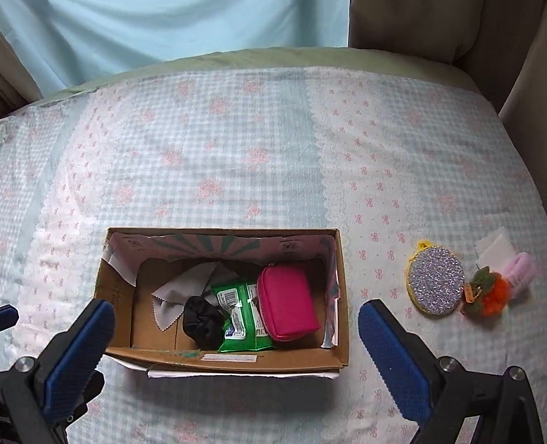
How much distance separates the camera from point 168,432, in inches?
12 inches from the camera.

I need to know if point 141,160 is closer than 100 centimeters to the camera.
Yes.

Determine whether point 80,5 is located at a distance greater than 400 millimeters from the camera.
Yes.

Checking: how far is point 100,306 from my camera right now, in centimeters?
The camera is 9 centimeters from point 100,306.

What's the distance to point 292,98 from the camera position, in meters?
Point 292,98 sits about 0.57 meters away.

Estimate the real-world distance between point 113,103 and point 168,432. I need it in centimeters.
74 centimeters

